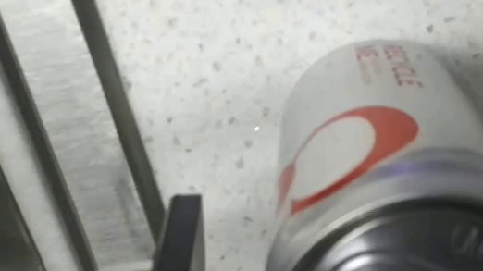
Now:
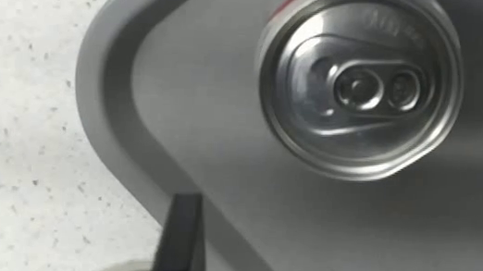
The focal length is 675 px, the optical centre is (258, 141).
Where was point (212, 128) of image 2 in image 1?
out of view
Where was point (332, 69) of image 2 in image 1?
moved
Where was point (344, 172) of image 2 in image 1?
out of view
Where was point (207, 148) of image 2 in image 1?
out of view
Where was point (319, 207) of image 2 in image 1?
out of view
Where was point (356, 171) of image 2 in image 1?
out of view
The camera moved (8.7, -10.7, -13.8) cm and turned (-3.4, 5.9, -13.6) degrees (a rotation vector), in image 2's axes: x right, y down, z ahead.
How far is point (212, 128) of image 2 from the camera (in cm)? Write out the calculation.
Same point in image 1: out of view, so can't triangulate
Depth by eye ≈ 29.9 cm
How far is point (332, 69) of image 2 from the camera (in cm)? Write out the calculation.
Same point in image 1: it moved, so can't triangulate
Depth by eye ≈ 17.5 cm
